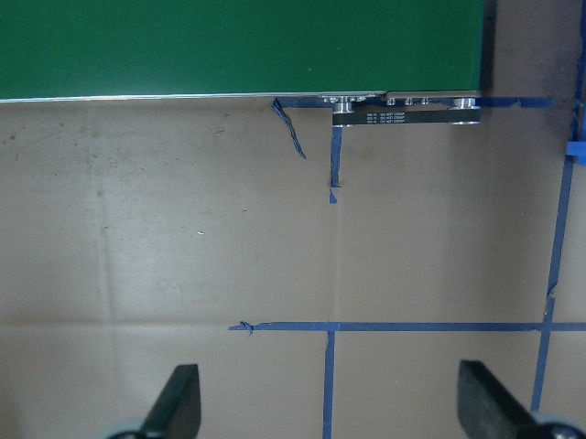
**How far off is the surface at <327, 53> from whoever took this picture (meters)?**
0.350 meters from the camera.

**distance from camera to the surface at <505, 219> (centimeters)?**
Approximately 45.0 centimeters.

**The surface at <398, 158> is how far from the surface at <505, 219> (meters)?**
About 0.133 meters, straight-line.

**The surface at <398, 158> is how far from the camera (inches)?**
Roughly 17.2 inches.

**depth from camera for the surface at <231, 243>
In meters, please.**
About 0.457 meters from the camera.

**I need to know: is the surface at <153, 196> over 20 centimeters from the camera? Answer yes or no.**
Yes.

